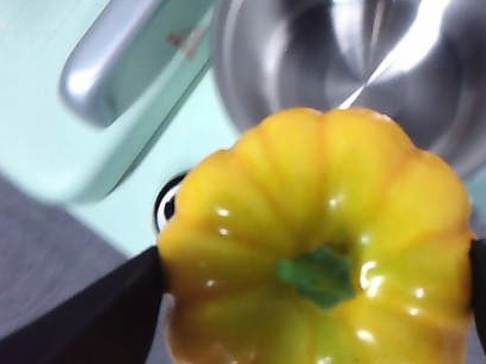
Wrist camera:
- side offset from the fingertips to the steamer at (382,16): Right by 41mm
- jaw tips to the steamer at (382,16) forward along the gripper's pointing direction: 226mm
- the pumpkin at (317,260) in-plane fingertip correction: Left by 0mm and up by 10mm
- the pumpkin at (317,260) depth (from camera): 106mm
